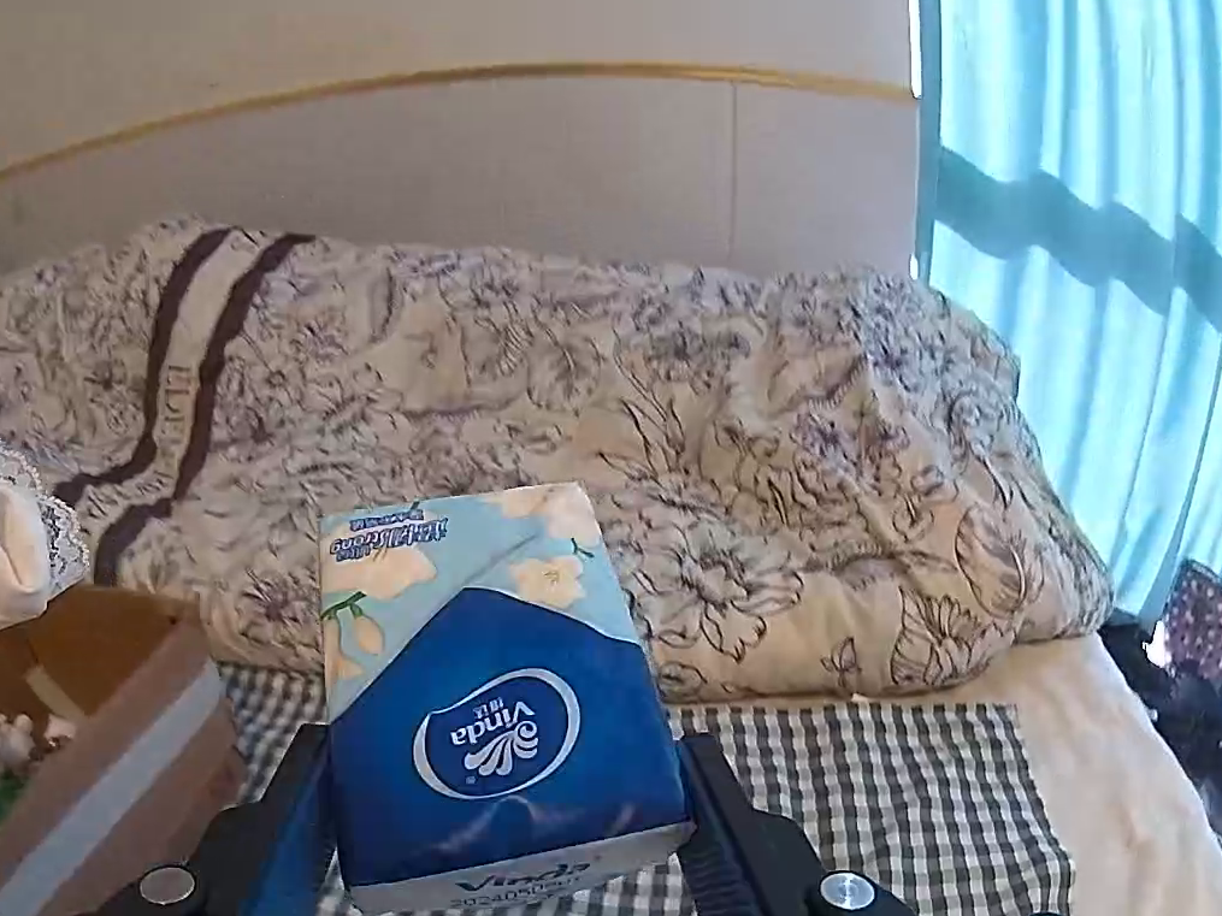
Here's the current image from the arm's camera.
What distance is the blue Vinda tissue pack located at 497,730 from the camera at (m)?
0.106 metres
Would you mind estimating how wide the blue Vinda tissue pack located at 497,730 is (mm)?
50 millimetres
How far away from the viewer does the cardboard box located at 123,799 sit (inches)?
14.6 inches
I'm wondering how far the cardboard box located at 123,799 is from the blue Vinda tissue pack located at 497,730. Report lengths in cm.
36.3 centimetres
